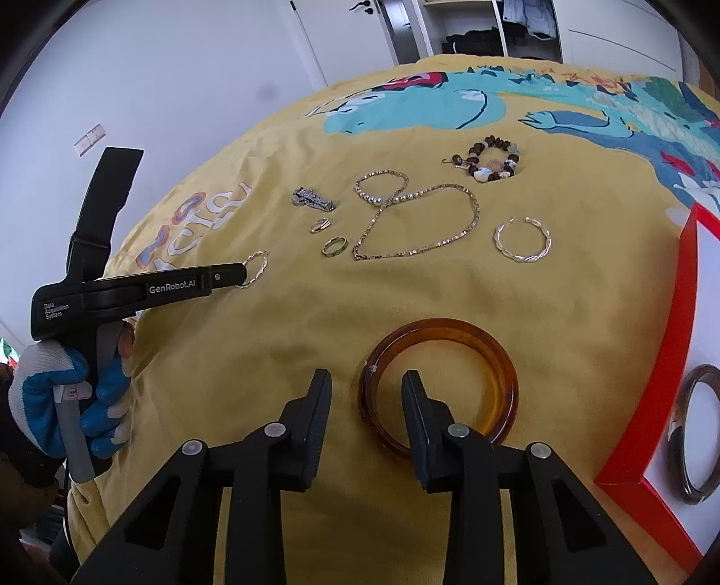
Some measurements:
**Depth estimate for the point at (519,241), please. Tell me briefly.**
Along the camera's viewing axis, the point at (519,241) is 15.6 centimetres out.

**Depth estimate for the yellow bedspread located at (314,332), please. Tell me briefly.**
Along the camera's viewing axis, the yellow bedspread located at (314,332) is 16.3 centimetres out.

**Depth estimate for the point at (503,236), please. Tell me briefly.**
Along the camera's viewing axis, the point at (503,236) is 16.2 centimetres out.

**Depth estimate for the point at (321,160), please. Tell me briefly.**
Along the camera's viewing axis, the point at (321,160) is 31.1 centimetres out.

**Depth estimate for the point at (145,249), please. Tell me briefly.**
Along the camera's viewing axis, the point at (145,249) is 36.3 centimetres out.

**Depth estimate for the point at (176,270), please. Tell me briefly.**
Along the camera's viewing axis, the point at (176,270) is 13.2 centimetres out.

